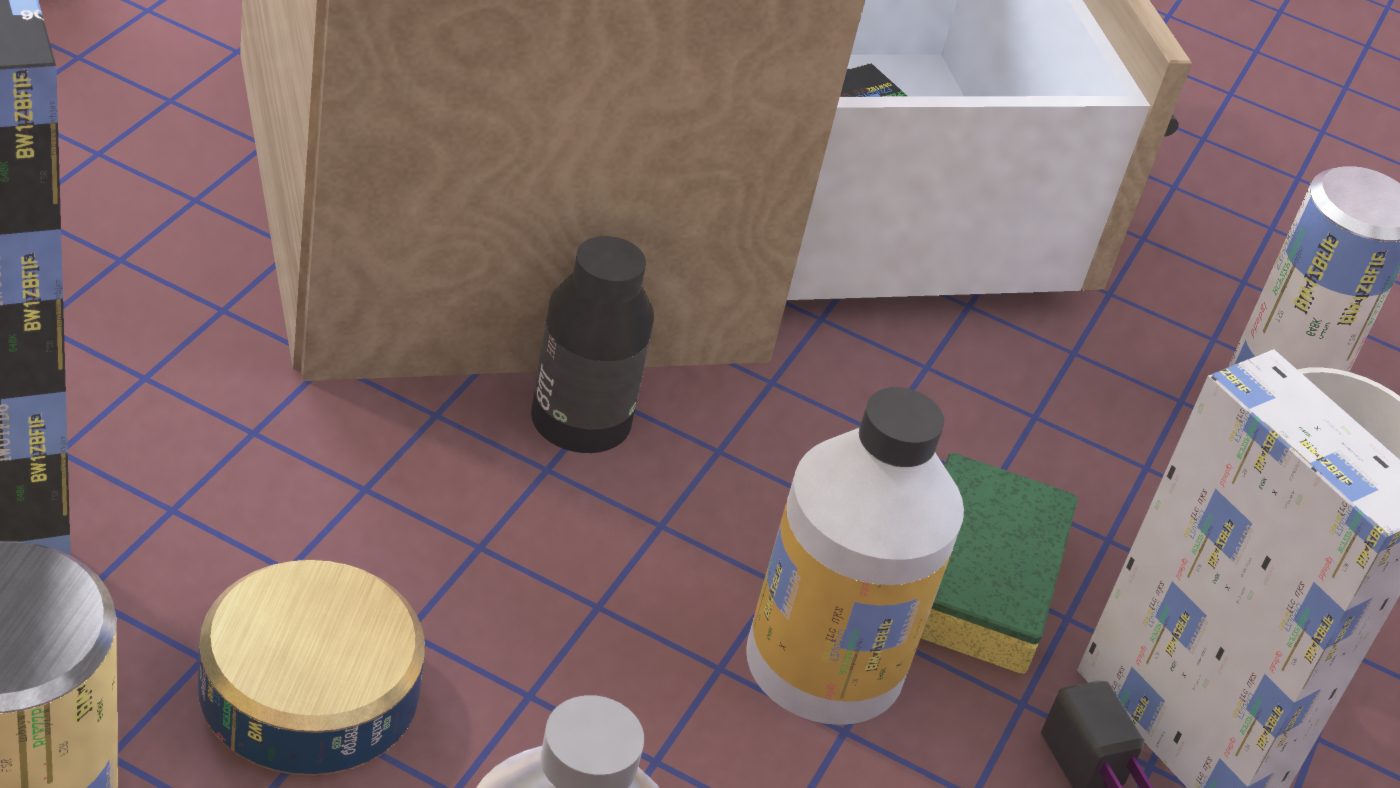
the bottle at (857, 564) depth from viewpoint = 83 cm
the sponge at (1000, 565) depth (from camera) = 94 cm
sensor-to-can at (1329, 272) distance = 100 cm
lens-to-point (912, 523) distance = 83 cm
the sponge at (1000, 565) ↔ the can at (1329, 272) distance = 21 cm
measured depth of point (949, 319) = 110 cm
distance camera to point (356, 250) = 94 cm
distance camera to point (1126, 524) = 101 cm
